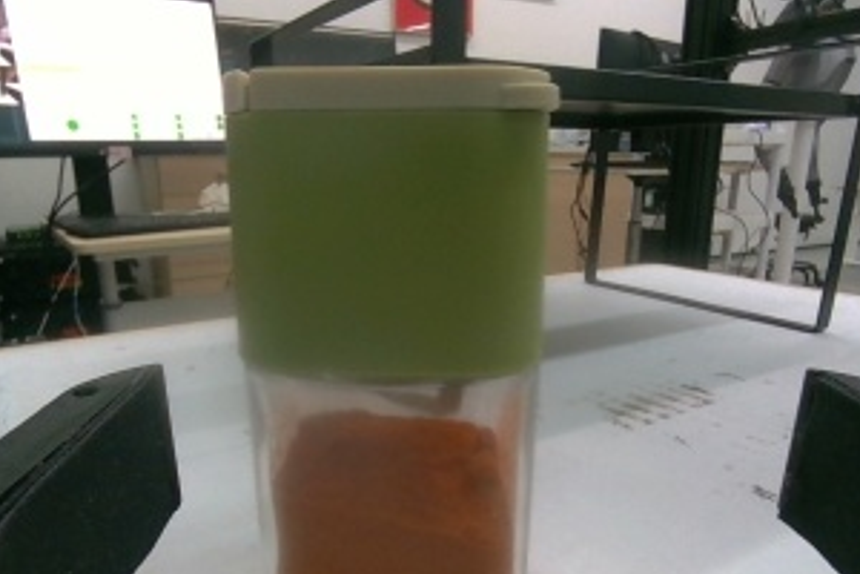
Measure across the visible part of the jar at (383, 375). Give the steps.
Actual span ≈ 5.5 cm
Opposite edges: (247, 375), (534, 375)
Span in the image = 534 − 247 = 287 px
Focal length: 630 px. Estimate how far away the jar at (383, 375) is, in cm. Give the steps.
Distance from the camera = focal length × actual span ÷ span in the image = 630 × 5.5 ÷ 287 = 12.1 cm
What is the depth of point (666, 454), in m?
0.245
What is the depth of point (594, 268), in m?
0.578
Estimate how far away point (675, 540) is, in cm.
18.9
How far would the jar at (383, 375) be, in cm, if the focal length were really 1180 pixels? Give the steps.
Distance from the camera = focal length × actual span ÷ span in the image = 1180 × 5.5 ÷ 287 = 22.6 cm
